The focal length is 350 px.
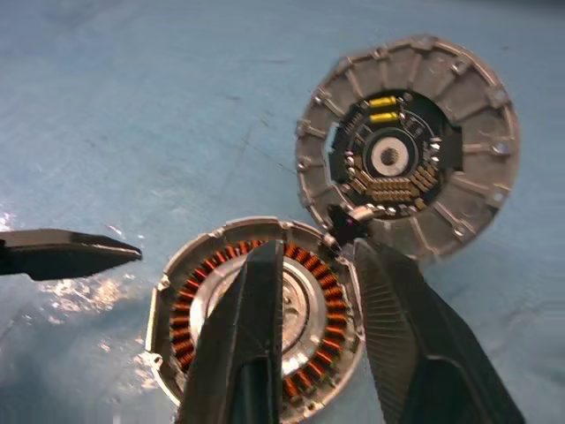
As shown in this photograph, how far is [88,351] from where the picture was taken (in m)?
0.174

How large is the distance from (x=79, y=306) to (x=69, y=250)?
2.02 inches

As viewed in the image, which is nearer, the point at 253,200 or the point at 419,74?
the point at 419,74

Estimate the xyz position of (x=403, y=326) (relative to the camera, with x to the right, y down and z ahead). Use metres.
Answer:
(0.025, 0.022, 0.070)

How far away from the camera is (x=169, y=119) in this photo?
282mm

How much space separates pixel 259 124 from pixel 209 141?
0.133 ft

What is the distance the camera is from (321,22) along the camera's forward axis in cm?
35.8

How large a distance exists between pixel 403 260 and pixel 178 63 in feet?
1.062

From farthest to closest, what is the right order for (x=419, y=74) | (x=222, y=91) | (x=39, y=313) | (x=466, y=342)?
(x=222, y=91)
(x=39, y=313)
(x=419, y=74)
(x=466, y=342)

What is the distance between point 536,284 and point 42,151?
0.340 m

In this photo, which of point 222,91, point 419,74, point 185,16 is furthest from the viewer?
point 185,16

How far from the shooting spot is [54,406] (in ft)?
0.524

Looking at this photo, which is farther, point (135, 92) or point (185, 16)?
point (185, 16)

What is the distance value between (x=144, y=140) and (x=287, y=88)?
0.124 m

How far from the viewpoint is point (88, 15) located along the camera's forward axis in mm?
420

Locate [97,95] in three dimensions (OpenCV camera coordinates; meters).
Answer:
(-0.165, -0.108, 0.313)

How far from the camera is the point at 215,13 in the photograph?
1.284 feet

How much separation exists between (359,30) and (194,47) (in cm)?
16.7

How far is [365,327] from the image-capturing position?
0.092 metres

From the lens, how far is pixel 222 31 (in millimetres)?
366

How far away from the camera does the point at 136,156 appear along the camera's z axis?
0.257 m

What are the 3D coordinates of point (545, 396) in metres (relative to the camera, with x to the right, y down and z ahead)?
(0.116, 0.079, 0.152)

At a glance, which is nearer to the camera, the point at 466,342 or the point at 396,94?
the point at 466,342
